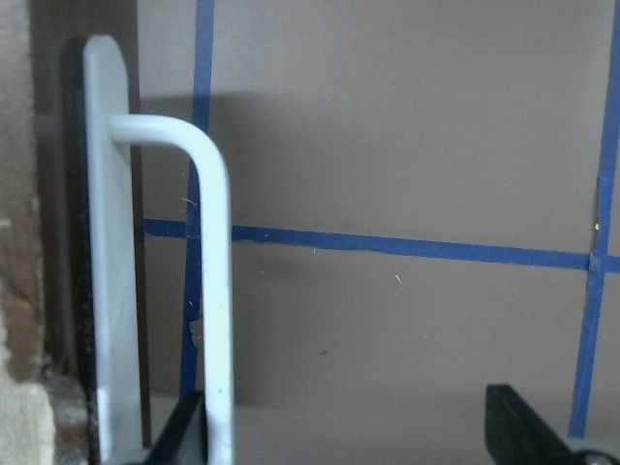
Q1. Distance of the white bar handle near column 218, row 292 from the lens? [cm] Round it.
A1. 13cm

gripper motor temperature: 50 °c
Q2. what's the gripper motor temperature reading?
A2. 50 °c

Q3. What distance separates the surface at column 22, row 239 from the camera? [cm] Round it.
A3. 9cm

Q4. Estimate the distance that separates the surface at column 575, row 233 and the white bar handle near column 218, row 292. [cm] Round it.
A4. 23cm

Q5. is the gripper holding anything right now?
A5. doesn't look like it, the fingers are apart with nothing clearly between them

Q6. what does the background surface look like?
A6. plain grey-brown with blue tape lines

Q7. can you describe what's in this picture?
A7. a white bar handle is mounted on a dark, worn-looking panel along the left side. behind it is a plain grey-brown surface marked with lines of blue tape, with a few small scraps on it. dark gripper fingertips show at the bottom edge.

